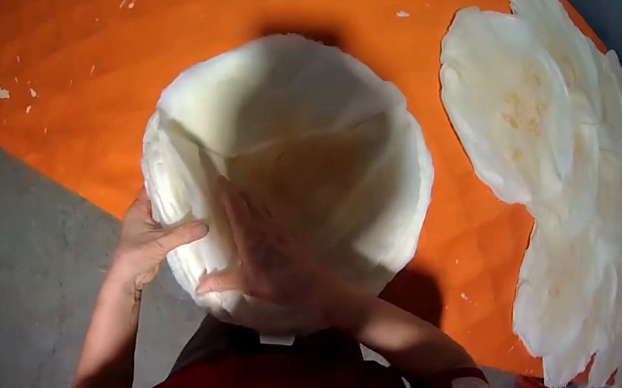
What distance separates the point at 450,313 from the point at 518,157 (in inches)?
12.06

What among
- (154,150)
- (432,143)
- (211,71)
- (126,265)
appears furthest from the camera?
(432,143)

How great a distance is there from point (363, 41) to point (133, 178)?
1.290 feet

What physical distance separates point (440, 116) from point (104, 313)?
52.8 centimetres

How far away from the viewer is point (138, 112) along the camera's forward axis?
0.392 m

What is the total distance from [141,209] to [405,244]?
1.107 feet

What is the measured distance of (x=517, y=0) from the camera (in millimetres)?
543

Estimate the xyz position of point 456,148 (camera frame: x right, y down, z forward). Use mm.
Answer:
(241, -70, 486)

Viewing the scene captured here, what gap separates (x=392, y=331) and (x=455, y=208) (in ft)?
0.881

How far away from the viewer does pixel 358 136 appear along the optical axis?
0.409m

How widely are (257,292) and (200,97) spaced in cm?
24.2

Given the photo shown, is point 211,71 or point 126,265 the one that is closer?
point 126,265

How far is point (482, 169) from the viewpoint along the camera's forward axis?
496mm

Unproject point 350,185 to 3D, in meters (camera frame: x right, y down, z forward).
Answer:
(0.051, -0.010, 0.405)

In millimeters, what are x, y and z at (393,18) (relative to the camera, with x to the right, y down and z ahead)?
(152, -290, 472)

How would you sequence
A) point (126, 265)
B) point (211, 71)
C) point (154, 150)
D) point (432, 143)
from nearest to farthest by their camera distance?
point (126, 265), point (154, 150), point (211, 71), point (432, 143)

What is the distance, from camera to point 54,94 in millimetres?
367

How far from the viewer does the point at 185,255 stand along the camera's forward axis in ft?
1.018

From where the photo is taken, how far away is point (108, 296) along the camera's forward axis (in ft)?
0.835

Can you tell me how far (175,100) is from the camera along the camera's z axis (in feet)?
1.171

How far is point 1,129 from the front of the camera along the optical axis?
34.4cm

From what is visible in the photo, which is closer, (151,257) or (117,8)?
(151,257)

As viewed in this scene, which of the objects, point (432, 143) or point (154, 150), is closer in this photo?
point (154, 150)
